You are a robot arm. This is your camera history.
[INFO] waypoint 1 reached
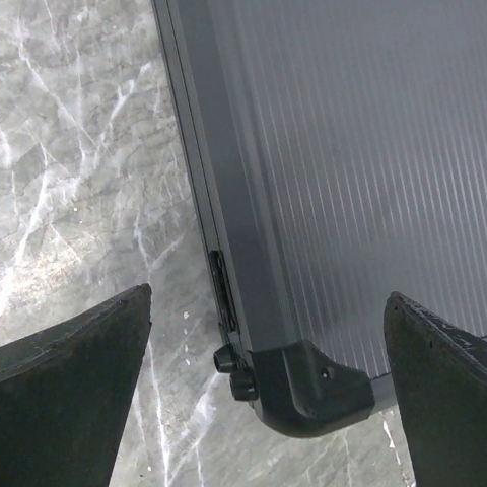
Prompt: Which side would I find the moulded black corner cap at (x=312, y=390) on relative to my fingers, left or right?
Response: right

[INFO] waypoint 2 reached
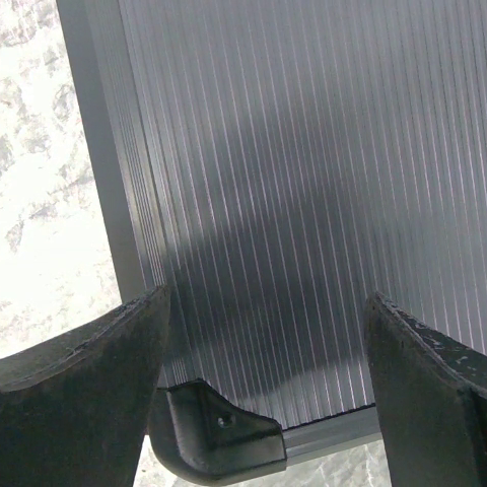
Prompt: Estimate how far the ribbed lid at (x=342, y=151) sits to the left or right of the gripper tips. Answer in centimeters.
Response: 2.7 centimeters right

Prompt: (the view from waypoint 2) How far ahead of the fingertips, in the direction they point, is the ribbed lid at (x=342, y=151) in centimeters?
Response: 5.0 centimeters

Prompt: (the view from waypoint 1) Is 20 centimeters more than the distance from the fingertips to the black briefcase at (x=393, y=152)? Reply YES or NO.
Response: YES

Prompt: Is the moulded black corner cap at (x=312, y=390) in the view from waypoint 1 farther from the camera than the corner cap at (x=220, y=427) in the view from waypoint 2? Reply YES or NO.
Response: YES

